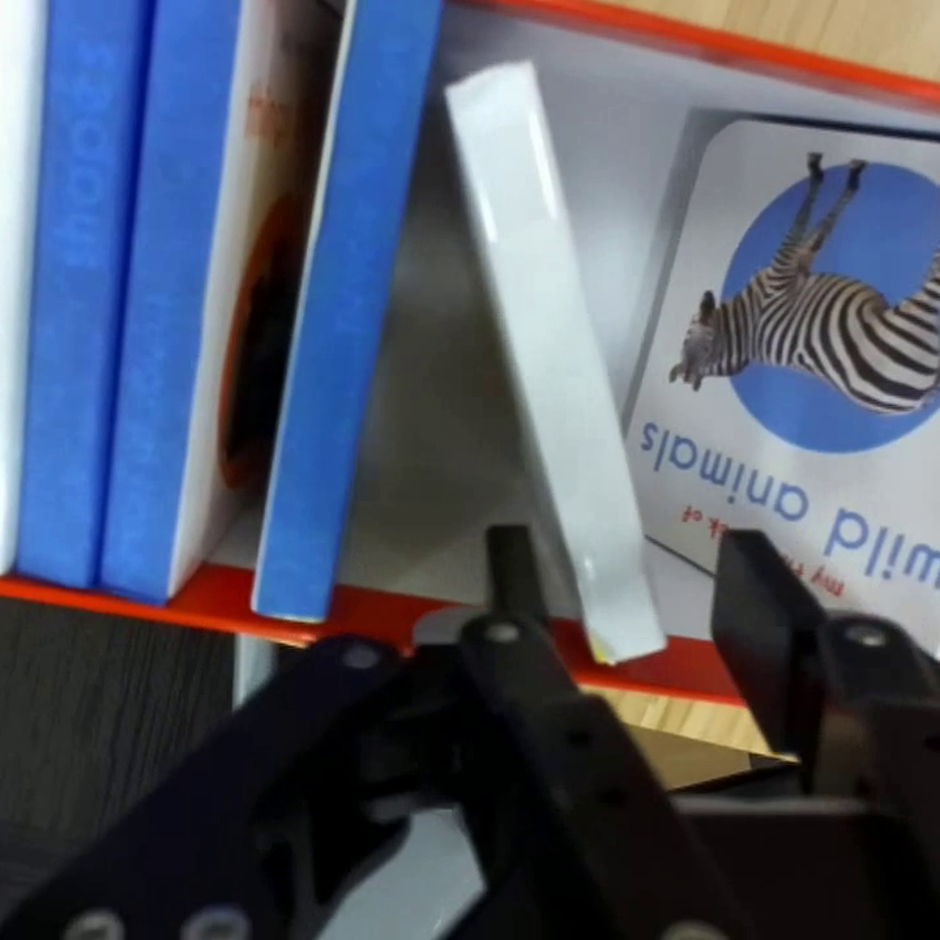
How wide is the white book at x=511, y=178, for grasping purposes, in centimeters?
1.4 centimeters.
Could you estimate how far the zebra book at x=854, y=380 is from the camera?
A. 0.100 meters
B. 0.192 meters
B
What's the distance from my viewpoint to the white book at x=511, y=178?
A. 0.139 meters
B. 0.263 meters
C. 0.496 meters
A
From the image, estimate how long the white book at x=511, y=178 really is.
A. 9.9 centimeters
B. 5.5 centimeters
A
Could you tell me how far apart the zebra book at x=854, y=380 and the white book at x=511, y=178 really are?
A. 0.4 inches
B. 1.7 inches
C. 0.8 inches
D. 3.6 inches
D
